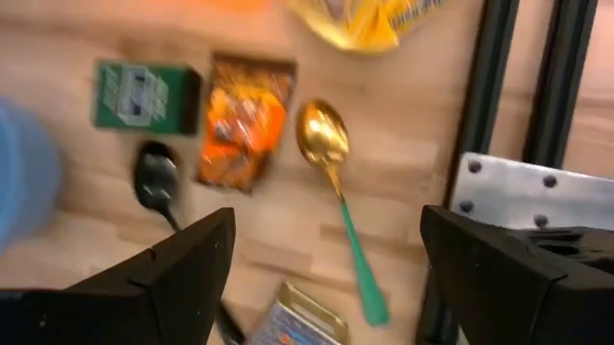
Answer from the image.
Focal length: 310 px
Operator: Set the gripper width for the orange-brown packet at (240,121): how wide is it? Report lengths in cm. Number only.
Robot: 6.5
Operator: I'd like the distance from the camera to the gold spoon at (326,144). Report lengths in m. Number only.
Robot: 0.258
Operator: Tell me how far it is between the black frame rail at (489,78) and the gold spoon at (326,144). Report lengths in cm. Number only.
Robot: 13.7
